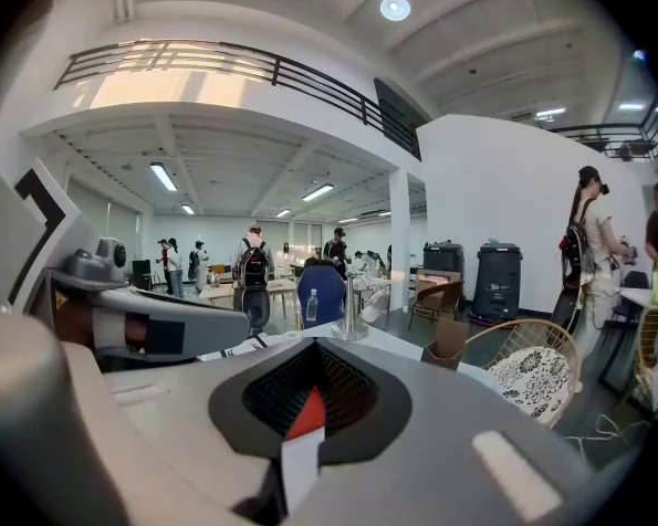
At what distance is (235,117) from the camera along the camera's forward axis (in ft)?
3.85

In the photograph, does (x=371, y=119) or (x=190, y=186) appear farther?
(x=190, y=186)

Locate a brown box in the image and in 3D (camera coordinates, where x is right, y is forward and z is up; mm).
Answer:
(445, 342), at (281, 342, -192)

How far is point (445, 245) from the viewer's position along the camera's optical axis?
2111 millimetres

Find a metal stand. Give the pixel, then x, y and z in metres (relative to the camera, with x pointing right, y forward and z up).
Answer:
(352,304), at (0.089, 0.626, -0.158)

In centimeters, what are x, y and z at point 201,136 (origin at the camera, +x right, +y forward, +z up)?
(-170.9, 156.5, 171.8)

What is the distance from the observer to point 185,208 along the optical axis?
146.15 inches

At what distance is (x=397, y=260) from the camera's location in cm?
252.9

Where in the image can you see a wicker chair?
[533, 324]

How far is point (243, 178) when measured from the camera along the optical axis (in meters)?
3.04

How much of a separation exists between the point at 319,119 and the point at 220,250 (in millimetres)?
5085

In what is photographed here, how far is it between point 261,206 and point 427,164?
4.28 meters

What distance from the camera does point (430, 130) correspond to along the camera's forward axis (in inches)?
97.61

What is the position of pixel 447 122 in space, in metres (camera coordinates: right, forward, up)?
(2.234, 2.161, 2.575)

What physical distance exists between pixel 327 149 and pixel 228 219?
4.37 meters

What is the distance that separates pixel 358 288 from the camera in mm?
2076

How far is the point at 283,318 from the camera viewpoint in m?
2.92

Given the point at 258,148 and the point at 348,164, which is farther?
the point at 348,164

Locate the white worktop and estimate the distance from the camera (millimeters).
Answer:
(395,342), 544 millimeters

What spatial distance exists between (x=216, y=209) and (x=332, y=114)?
15.868 ft

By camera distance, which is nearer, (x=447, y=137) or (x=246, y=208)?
(x=447, y=137)
